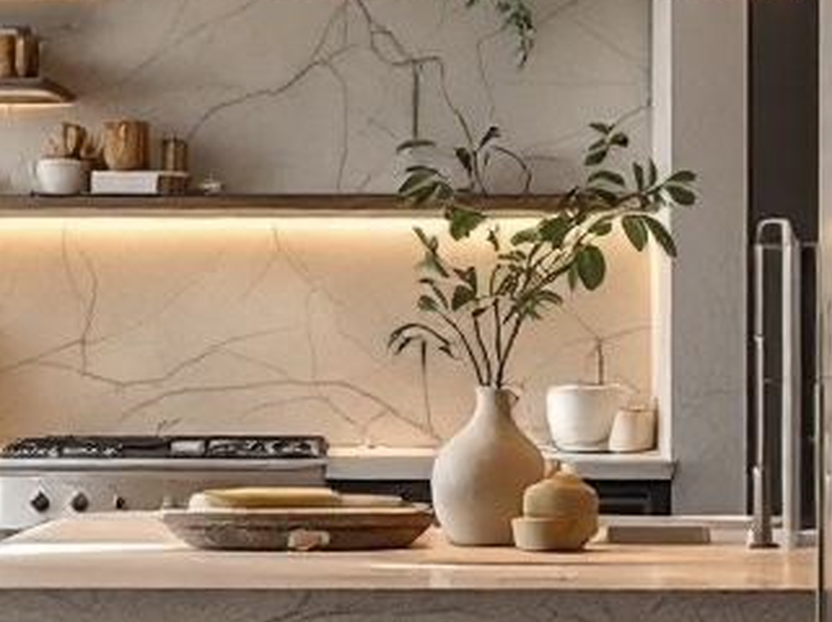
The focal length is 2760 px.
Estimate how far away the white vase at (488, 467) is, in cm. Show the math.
Opposite edges: (512, 393), (446, 539)
True span ~ 25.8 cm
Span in pixels = sqrt((512 - 446)**2 + (539 - 393)**2) = 160 px
Depth = focal length * true span / span in pixels = 2760 * 25.8 / 160 = 445.1 cm
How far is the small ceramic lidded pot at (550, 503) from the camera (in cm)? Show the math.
Opposite edges: (555, 463), (555, 554)
True span ~ 14.2 cm
Span in pixels = 554 - 463 = 91 px
Depth = focal length * true span / span in pixels = 2760 * 14.2 / 91 = 430.7 cm
